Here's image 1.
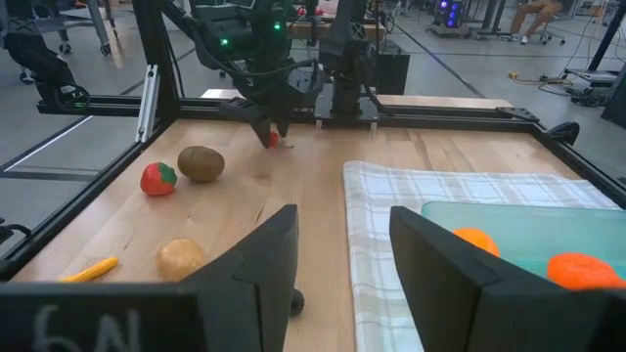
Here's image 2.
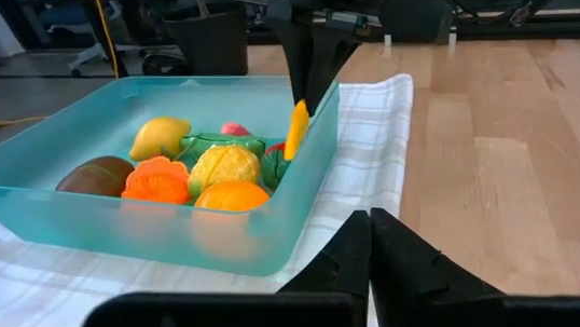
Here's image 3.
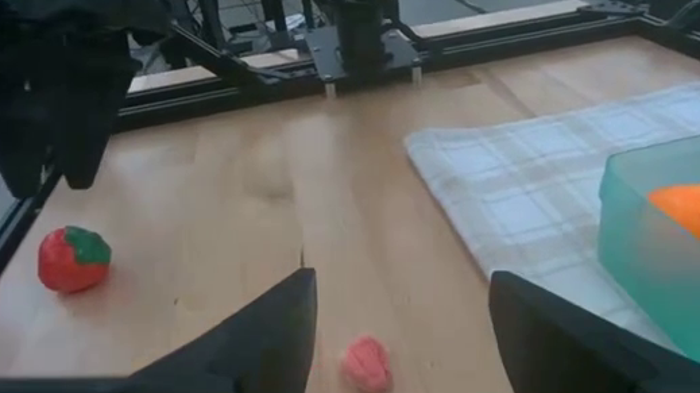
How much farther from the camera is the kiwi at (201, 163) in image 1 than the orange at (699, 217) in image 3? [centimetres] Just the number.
20.9
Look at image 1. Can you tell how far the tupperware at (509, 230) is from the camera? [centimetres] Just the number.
32.5
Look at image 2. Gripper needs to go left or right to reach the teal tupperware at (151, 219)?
left
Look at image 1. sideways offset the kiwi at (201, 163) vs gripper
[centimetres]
left: 16.5
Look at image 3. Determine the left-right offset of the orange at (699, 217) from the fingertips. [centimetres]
right: 16.6
